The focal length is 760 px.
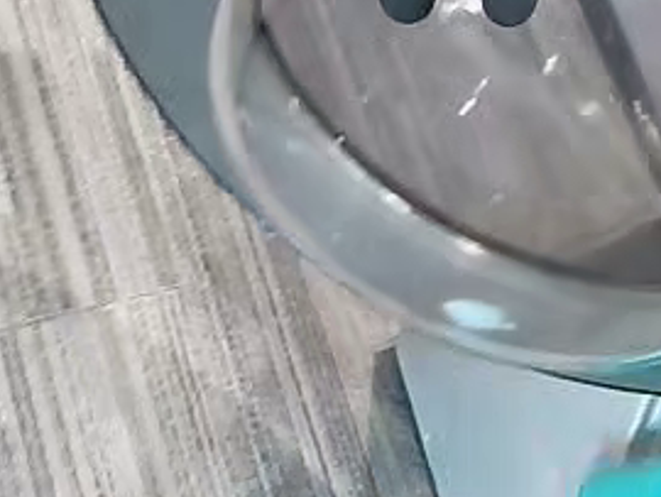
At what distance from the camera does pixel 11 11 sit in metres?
0.594

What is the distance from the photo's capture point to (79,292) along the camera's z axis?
1.854ft

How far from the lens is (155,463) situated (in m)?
0.561

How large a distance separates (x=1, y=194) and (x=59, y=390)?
135mm

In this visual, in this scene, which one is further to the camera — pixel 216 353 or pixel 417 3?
pixel 216 353

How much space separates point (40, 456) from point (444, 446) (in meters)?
0.284

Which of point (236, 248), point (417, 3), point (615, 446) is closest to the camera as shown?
point (417, 3)

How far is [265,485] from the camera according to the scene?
58.9cm

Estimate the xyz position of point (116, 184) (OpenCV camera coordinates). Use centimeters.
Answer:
(-15.2, -4.9, 59.5)

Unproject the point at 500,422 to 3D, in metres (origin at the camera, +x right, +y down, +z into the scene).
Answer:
(0.130, 0.132, 0.589)

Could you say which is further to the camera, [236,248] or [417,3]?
[236,248]

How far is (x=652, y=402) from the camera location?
47.3 cm

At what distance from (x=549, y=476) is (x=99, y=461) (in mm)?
302

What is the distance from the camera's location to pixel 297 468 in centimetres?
60.2

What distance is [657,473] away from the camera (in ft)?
1.547

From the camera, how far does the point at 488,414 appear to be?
59.4 centimetres

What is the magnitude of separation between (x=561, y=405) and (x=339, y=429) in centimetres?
17.9
